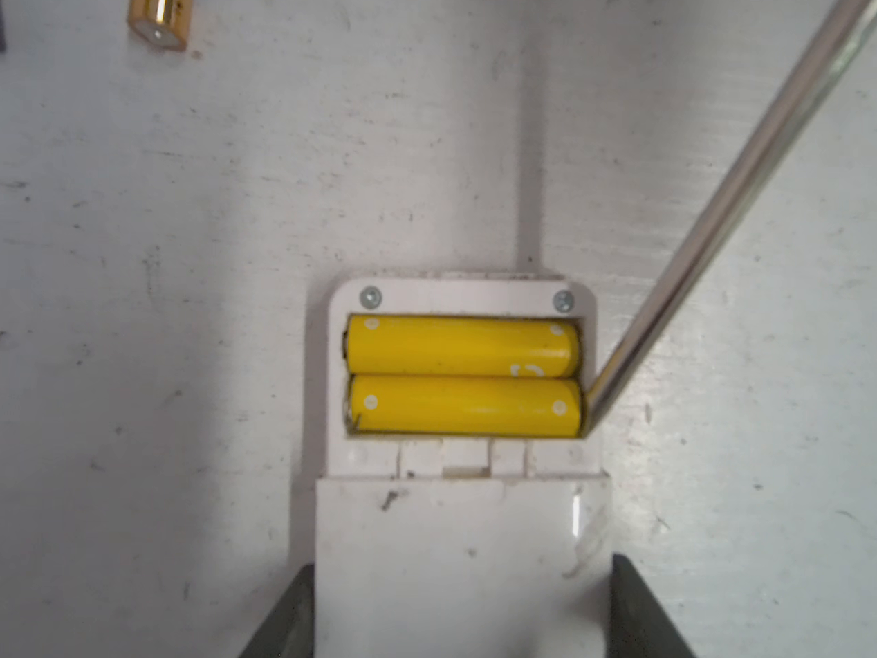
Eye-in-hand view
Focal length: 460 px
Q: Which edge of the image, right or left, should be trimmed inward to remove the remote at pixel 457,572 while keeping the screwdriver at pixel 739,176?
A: Left
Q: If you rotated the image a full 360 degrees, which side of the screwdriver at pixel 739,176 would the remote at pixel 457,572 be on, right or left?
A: Left
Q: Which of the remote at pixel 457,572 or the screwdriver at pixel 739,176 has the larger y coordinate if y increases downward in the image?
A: The remote
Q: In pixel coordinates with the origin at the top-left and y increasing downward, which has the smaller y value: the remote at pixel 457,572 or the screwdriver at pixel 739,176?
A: The screwdriver
